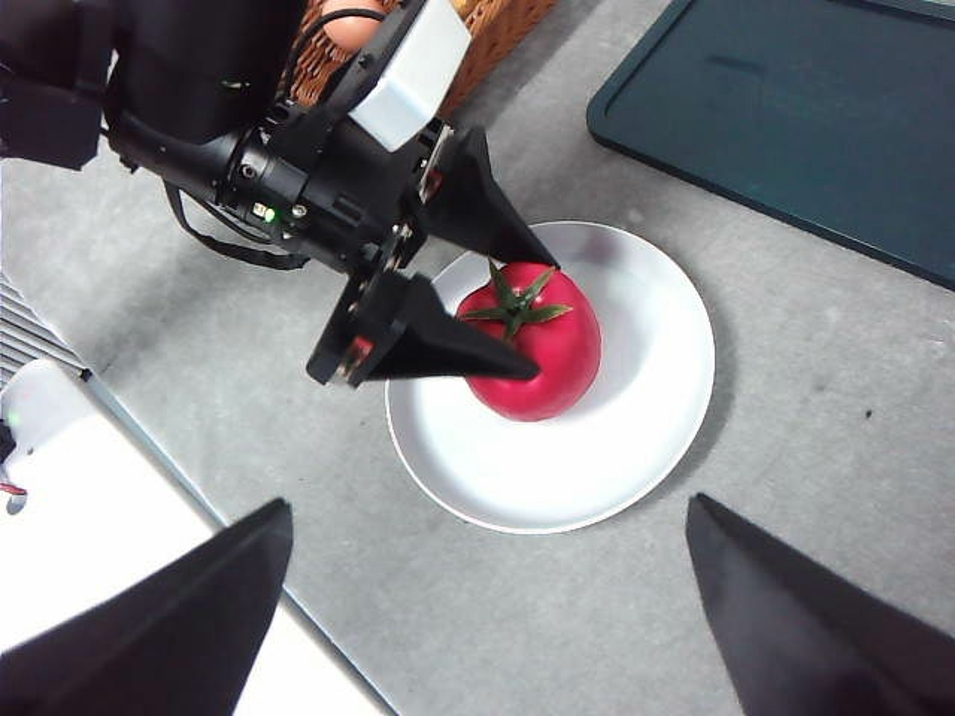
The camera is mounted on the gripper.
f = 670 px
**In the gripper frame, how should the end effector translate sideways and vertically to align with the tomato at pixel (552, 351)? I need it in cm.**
The alignment correction needed for the tomato at pixel (552, 351) in the end effector's frame is 3.1cm to the right and 4.4cm down.

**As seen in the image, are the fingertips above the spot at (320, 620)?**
Yes.

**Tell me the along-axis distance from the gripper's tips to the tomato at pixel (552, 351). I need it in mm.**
Along the tool axis, the tomato at pixel (552, 351) sits beyond the tool tip by 202mm.

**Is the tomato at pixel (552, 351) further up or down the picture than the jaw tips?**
In the picture, the tomato at pixel (552, 351) appears further up.

